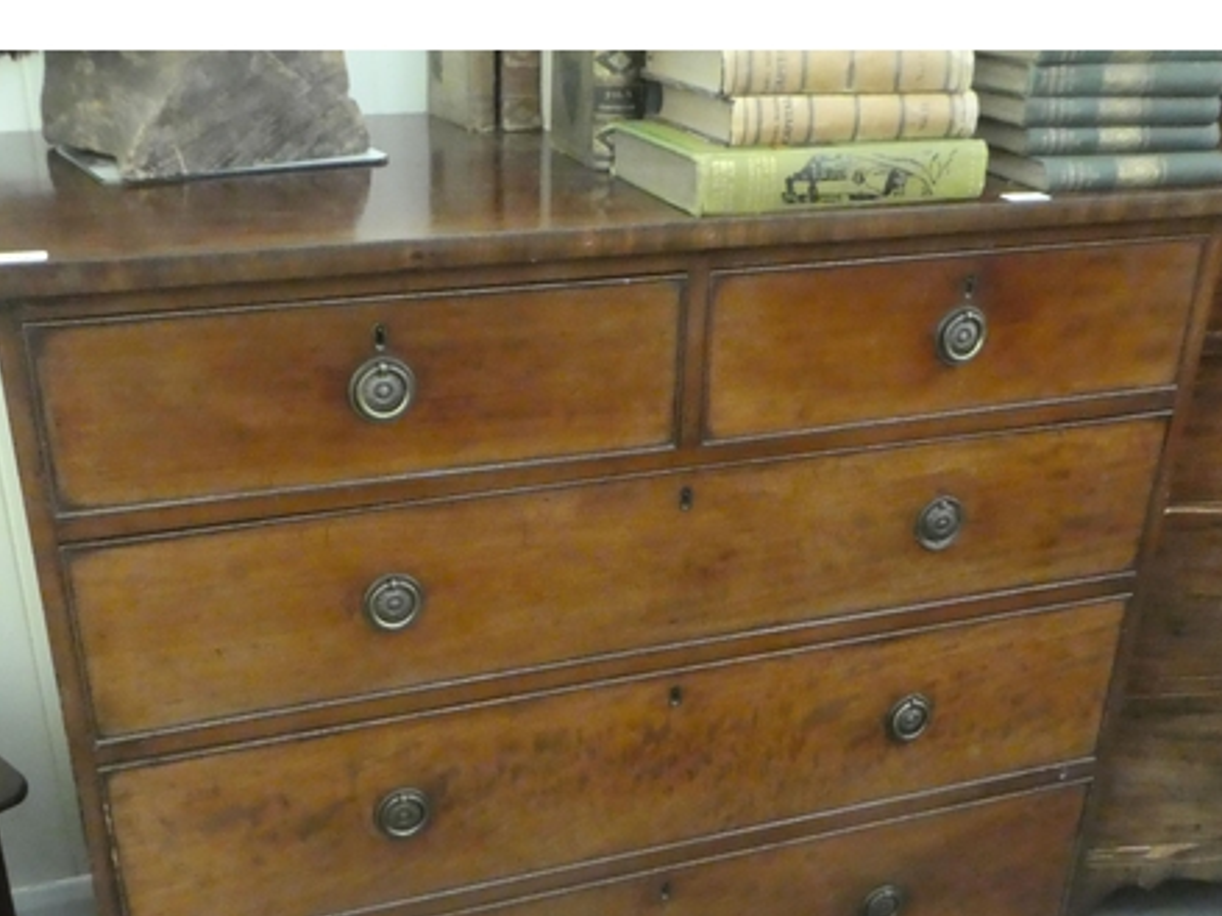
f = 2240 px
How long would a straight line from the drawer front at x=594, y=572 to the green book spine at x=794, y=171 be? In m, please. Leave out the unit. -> 0.4
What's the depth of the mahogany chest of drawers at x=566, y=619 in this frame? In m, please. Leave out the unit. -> 1.8
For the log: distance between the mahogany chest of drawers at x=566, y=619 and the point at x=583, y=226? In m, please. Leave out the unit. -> 0.3
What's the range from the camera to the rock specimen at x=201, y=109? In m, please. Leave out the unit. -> 1.8
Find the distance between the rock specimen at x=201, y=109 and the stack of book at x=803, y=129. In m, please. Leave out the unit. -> 0.5
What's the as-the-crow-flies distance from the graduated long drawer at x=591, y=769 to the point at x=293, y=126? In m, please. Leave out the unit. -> 0.6
